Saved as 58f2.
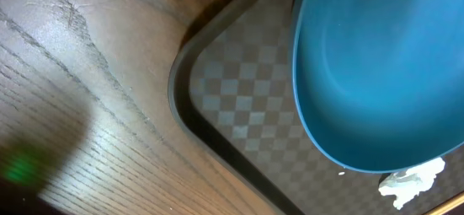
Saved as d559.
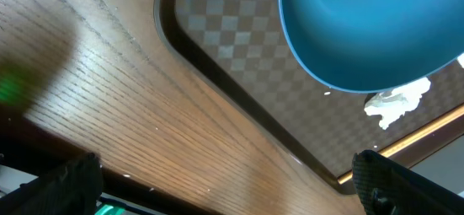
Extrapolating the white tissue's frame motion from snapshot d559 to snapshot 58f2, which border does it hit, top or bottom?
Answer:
bottom
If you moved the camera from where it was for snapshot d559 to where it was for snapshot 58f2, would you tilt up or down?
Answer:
up
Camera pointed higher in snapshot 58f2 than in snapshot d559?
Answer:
yes
